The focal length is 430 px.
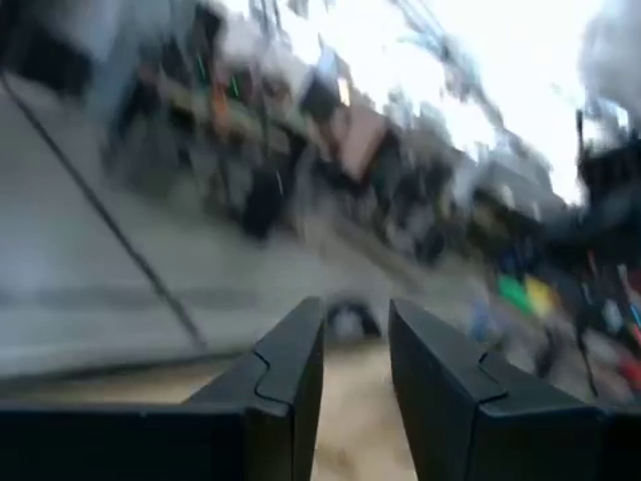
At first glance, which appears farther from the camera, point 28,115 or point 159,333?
point 28,115

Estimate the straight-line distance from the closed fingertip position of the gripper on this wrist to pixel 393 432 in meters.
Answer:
0.453

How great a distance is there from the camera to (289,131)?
3.719 meters

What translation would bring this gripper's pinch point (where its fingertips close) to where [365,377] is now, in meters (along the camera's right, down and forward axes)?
(0.052, 0.169, 0.486)

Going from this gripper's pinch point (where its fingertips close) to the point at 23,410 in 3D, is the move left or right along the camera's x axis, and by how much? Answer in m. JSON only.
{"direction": "left", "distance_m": 0.033}

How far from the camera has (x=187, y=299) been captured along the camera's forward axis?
233.9cm

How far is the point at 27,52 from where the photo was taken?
301.8cm

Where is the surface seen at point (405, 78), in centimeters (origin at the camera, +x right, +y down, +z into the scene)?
(74.2, -141.9, 378.8)

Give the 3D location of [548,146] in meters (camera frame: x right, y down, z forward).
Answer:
(1.796, -0.742, 3.396)

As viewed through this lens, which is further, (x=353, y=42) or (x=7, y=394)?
(x=353, y=42)

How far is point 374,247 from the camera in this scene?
187.21 inches

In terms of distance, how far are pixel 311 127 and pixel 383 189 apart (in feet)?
3.427

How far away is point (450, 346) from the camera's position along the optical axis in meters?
0.076

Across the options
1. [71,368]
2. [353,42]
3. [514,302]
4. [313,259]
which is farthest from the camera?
[313,259]

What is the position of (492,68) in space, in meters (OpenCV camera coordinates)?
(1.400, -1.400, 3.520)

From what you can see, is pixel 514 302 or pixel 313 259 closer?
pixel 514 302

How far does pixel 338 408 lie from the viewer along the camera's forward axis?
498 mm

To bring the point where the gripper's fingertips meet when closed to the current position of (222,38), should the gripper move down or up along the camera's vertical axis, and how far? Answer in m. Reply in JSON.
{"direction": "up", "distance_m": 1.560}

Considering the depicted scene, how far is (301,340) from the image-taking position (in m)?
0.078

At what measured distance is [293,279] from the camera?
340.7 cm

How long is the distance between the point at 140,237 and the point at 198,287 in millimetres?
581

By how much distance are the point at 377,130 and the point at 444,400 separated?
160.50 inches

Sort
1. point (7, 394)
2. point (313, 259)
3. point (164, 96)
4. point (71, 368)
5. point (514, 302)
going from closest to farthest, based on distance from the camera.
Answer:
point (7, 394), point (71, 368), point (514, 302), point (164, 96), point (313, 259)

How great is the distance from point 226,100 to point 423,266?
2.872m

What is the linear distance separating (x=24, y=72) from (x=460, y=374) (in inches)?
152.45

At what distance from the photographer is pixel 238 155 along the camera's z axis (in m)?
3.660

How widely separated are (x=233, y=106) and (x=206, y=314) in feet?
6.298
